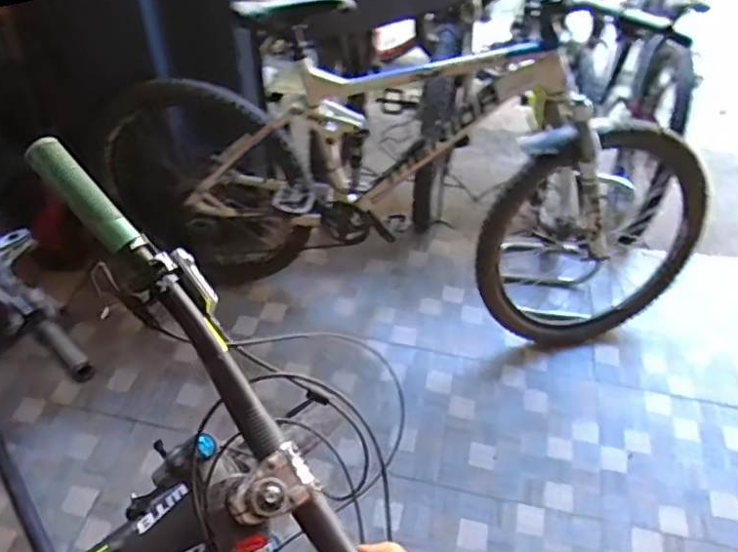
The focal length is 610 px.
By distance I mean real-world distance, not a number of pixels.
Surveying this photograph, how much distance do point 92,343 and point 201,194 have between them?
1.658ft

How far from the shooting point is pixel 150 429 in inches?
63.30

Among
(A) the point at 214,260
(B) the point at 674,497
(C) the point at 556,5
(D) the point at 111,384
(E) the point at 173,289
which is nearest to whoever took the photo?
(E) the point at 173,289

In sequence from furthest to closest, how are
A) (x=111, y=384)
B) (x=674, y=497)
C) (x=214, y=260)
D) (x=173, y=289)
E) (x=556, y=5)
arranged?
1. (x=214, y=260)
2. (x=111, y=384)
3. (x=674, y=497)
4. (x=556, y=5)
5. (x=173, y=289)

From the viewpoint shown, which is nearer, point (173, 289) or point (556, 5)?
point (173, 289)

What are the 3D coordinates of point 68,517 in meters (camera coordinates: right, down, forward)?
(-0.699, 0.562, 1.435)

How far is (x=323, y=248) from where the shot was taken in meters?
1.966

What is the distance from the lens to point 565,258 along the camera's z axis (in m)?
1.936

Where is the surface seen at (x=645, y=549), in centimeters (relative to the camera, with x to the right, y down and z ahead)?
(62.9, 62.2, 140.7)

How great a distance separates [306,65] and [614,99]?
5.298 feet

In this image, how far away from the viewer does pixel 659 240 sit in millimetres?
1909

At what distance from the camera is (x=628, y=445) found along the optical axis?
1594 millimetres

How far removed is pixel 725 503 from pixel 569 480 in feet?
1.211

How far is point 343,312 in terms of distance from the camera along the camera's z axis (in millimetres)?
1805

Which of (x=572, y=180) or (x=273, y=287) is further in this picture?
(x=273, y=287)

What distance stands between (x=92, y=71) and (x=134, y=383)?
1038mm

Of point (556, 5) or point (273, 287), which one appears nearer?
point (556, 5)

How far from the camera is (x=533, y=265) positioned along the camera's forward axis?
200.5 centimetres

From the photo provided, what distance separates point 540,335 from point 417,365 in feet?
1.155

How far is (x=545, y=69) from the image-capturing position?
1.288m

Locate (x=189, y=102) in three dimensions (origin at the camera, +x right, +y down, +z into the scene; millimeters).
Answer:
(-458, -443, 1563)

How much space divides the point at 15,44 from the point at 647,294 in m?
1.781

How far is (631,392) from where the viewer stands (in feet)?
5.617
